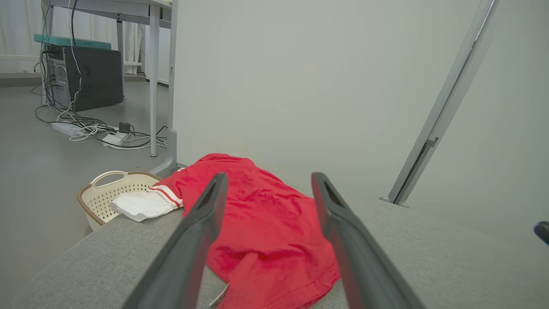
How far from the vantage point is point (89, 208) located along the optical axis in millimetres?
556

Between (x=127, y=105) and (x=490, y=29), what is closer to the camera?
(x=490, y=29)

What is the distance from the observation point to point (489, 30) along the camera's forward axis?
55.7 cm

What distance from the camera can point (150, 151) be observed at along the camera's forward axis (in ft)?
4.19

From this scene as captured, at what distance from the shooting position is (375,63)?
0.66 m

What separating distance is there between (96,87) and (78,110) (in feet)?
0.67

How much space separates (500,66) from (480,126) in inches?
6.99

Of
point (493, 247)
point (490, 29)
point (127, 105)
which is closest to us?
point (493, 247)

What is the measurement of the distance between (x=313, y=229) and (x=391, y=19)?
2.208ft

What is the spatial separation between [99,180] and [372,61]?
3.338 feet

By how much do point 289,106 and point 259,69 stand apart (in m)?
0.17

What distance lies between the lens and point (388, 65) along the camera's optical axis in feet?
2.15

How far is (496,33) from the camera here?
0.56m

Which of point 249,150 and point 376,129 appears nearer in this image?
point 376,129

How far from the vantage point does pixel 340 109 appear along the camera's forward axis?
738 millimetres

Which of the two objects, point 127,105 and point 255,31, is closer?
point 255,31

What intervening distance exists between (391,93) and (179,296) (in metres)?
0.79

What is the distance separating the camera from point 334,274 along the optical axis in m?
0.23

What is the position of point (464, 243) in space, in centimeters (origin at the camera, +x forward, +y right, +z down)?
(38.0, 35.6, 15.3)

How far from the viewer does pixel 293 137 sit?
0.82 m

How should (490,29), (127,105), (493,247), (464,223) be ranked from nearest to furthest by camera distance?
(493,247) → (490,29) → (464,223) → (127,105)

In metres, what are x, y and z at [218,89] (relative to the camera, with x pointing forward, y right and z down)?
(0.829, -0.218, -0.288)

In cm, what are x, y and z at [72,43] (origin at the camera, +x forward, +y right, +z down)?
(116.8, -117.9, -69.4)
